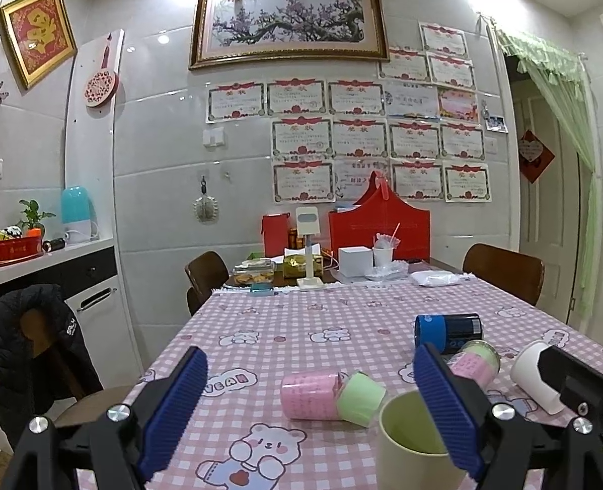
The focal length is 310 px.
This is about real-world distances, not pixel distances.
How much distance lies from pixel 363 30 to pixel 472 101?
67.5 centimetres

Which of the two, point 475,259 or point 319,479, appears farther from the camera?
point 475,259

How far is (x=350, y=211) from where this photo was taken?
4.008ft

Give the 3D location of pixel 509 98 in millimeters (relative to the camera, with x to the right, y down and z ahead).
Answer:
(1171, -865, 1336)

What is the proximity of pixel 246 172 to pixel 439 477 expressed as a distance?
138.2 centimetres

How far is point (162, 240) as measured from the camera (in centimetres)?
143.0

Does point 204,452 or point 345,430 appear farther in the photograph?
point 345,430

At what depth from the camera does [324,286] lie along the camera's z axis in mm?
909

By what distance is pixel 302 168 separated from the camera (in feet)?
4.577

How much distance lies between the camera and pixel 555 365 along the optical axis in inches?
3.65

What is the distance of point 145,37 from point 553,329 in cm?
208.1

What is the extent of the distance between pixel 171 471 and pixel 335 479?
0.170 m

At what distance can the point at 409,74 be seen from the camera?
4.368 feet

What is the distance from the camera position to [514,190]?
4.637 feet

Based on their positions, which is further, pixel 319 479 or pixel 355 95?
pixel 355 95

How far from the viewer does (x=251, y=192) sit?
140.7 cm

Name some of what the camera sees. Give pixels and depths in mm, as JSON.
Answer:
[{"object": "pale green cup", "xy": [411, 463], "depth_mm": 154}, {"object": "pink checked tablecloth", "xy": [287, 331], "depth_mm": 610}]

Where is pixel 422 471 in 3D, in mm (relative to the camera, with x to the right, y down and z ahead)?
(78, 146, 150)
